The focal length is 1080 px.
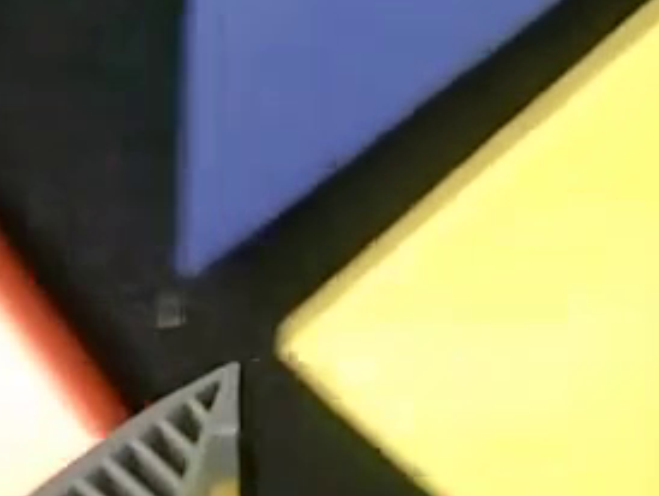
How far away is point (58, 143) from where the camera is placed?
121 mm

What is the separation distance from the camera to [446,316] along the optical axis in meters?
0.120

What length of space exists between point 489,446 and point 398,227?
0.028m

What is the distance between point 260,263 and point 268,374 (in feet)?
0.048

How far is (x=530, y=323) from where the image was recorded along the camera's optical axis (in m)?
0.120

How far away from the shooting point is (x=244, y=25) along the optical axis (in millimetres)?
105

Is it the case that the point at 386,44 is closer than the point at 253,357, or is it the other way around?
the point at 386,44

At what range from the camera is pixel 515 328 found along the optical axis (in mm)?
120

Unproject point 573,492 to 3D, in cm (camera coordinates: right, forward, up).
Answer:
(2.9, 12.8, -2.9)

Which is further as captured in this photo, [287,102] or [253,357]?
[253,357]

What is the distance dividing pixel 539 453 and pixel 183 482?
1.73 inches

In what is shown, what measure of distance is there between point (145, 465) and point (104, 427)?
0.020 m

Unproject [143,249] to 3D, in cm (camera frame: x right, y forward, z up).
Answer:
(-2.2, 12.6, 0.0)

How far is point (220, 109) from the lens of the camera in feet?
0.355

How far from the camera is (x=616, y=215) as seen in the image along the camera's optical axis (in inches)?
4.55

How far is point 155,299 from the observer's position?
5.05 inches
